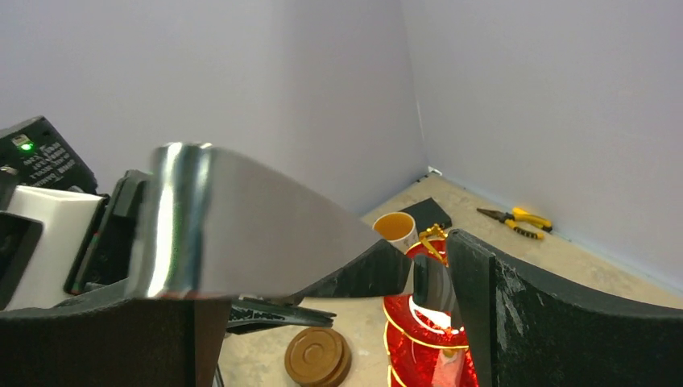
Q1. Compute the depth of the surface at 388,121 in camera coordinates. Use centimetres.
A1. 93.1 cm

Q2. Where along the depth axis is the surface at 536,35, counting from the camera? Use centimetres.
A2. 59.5 cm

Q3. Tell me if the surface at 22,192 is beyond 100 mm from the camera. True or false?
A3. true

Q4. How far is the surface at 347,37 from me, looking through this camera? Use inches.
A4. 31.1 in

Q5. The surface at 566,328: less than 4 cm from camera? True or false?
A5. false

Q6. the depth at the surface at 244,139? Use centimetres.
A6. 75.3 cm

